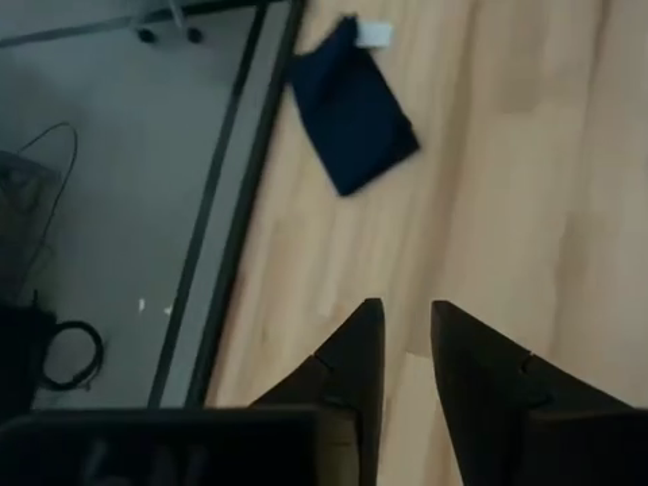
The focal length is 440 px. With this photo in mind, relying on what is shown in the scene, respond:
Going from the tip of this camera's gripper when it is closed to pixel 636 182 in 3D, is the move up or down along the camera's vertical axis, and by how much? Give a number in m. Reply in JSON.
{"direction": "up", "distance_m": 0.076}

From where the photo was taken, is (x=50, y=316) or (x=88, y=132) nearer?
(x=50, y=316)

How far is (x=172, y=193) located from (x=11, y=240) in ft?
3.461

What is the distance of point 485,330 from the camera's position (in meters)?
0.085

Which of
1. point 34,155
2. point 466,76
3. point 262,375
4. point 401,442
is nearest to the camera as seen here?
point 401,442

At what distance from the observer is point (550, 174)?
1.364ft

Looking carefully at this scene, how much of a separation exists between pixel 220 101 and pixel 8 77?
1953mm

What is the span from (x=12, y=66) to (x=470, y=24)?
3.443 metres

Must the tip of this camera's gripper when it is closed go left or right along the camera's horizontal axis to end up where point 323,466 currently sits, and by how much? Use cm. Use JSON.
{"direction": "left", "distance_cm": 2.1}

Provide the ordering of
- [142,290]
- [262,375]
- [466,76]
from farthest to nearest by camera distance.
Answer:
[142,290], [262,375], [466,76]

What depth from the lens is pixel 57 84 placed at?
2.697m

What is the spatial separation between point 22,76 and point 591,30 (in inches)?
133.97

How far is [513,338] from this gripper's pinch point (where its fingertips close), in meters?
0.339

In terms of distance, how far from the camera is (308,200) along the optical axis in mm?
563

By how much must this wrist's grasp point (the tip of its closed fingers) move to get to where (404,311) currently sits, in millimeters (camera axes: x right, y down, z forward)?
(66, 53, 354)

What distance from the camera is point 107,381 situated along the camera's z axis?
1.862 meters

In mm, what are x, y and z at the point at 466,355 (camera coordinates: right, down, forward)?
(26, 20, 76)

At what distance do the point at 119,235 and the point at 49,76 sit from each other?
1.393 meters

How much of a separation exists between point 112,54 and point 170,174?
3.278 ft

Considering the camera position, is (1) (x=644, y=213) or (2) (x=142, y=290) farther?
(2) (x=142, y=290)

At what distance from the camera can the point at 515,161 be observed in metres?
0.437

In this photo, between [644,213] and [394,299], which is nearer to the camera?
[644,213]

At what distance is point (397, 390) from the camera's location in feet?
1.458

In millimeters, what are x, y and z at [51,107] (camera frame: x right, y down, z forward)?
(-1545, -776, 2654)

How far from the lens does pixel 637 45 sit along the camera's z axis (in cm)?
40.0

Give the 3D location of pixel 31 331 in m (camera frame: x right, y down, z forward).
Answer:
(-1.284, 0.392, 2.052)

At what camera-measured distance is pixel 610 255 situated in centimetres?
37.1
